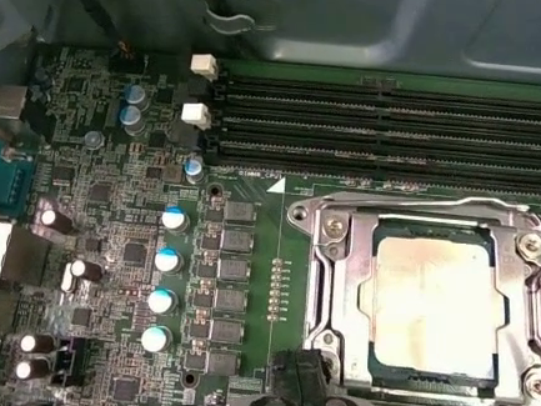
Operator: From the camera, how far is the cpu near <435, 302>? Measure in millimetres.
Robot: 168
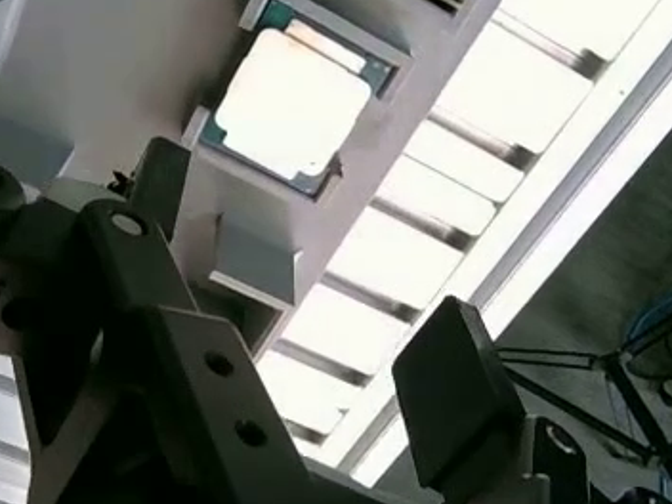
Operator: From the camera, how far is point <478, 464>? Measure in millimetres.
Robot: 127
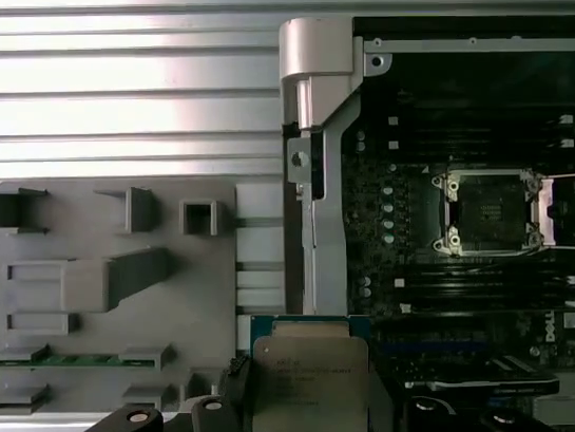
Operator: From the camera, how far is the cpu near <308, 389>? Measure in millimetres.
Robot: 152
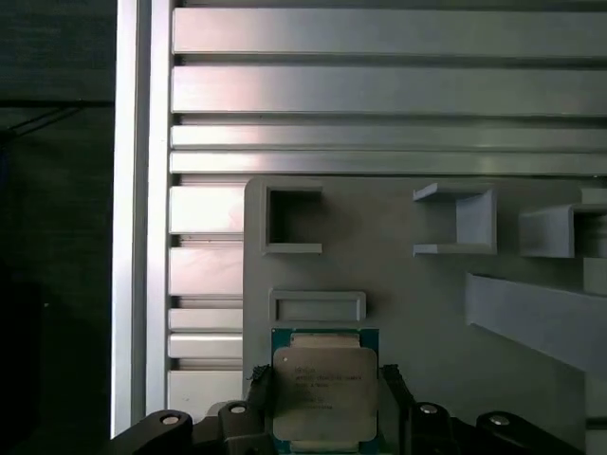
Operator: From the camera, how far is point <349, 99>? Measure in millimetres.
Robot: 247
